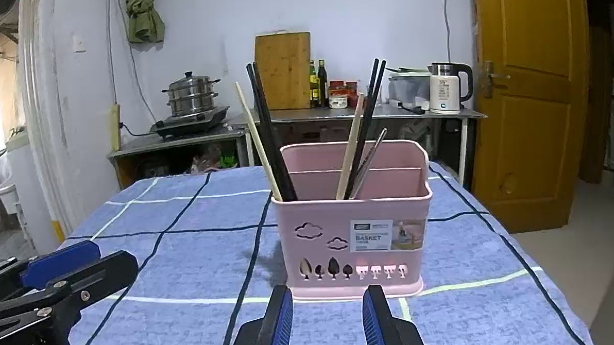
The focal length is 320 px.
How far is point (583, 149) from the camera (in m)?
2.197
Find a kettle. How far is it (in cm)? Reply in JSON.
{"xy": [445, 76], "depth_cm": 122.6}
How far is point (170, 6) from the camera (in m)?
1.409
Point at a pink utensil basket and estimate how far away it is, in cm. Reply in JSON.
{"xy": [340, 248], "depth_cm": 29.6}
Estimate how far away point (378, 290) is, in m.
0.118
